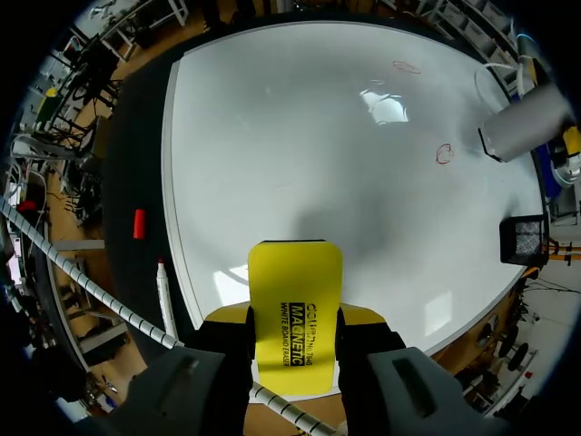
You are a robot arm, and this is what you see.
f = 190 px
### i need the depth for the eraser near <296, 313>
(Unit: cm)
8.8 cm

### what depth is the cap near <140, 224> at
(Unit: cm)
18.6 cm

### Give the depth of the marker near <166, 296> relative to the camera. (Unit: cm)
18.2 cm

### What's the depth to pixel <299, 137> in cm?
19.0 cm

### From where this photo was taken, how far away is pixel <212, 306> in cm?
18.3 cm

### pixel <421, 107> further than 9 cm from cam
yes

